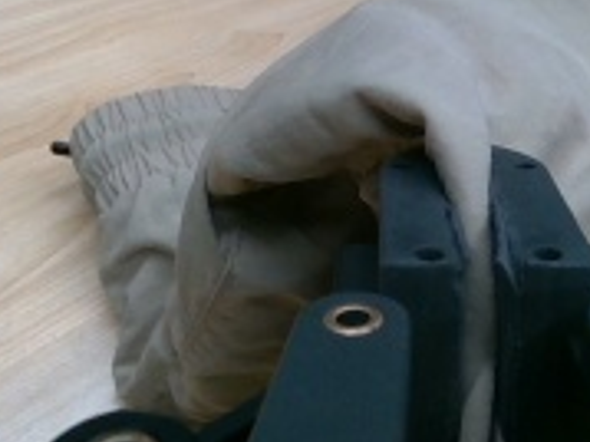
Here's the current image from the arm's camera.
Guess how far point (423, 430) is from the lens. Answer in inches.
Looks like 3.2 inches.
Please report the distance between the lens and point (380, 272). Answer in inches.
The depth is 3.2 inches.
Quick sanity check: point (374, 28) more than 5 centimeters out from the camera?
yes
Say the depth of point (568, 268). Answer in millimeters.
76 millimeters.
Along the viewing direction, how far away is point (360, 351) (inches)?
About 2.7 inches from the camera.
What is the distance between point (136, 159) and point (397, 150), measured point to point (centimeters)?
About 18.6 centimeters.
